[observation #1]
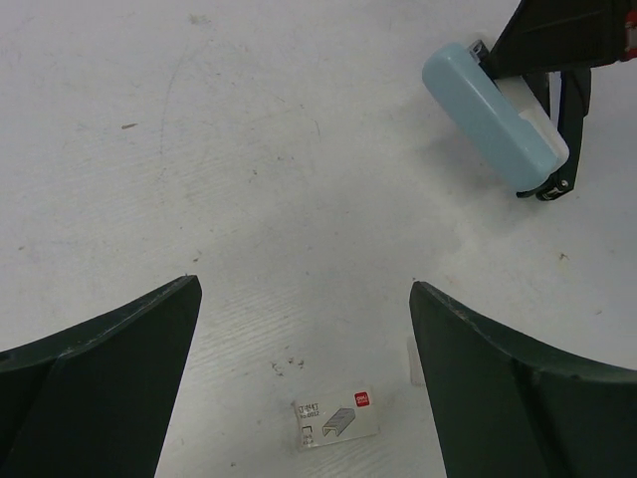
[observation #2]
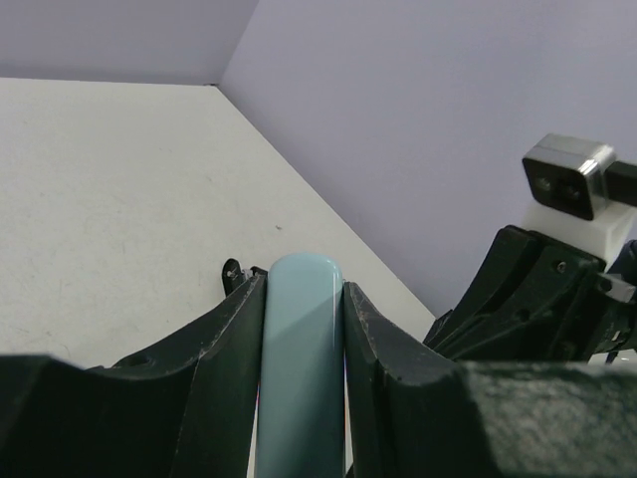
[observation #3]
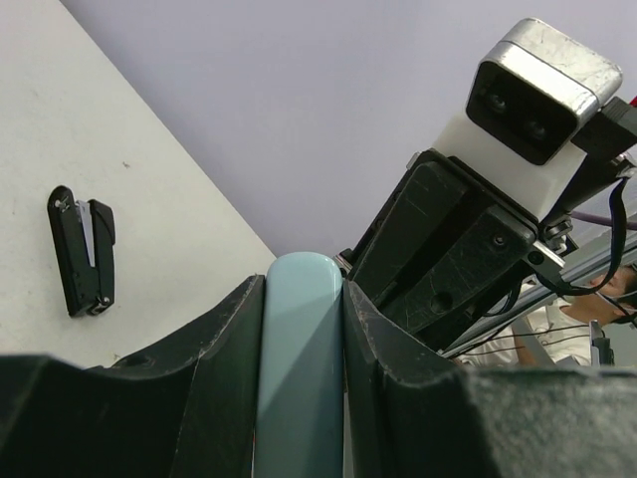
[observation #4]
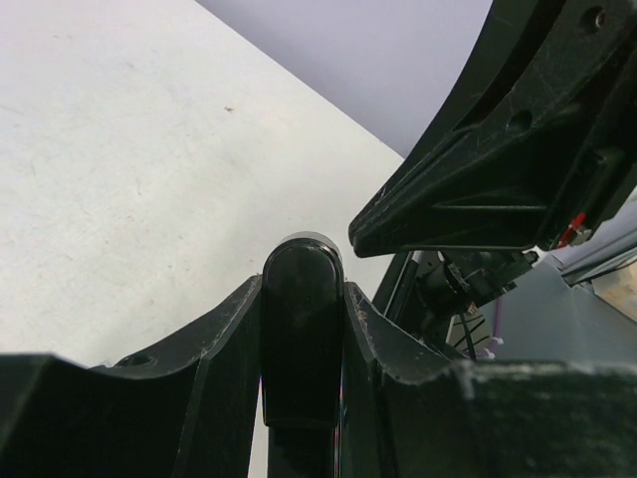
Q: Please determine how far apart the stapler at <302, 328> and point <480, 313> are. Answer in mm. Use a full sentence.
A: The distance separating the stapler at <302, 328> and point <480, 313> is roughly 528 millimetres.
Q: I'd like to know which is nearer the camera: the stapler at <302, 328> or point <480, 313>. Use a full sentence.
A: Of the stapler at <302, 328> and point <480, 313>, the lower depth value goes to the stapler at <302, 328>.
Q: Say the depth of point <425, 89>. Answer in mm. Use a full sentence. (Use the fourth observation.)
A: The camera sees point <425, 89> at a depth of 655 millimetres.
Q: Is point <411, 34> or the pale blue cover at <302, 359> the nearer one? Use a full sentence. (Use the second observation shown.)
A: Of point <411, 34> and the pale blue cover at <302, 359>, the camera is closer to the pale blue cover at <302, 359>.
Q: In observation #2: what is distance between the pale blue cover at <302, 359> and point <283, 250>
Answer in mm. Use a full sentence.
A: The vector from the pale blue cover at <302, 359> to point <283, 250> has a length of 527 millimetres.
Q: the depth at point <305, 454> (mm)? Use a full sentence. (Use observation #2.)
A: Relative to the camera, point <305, 454> sits at a depth of 112 millimetres.
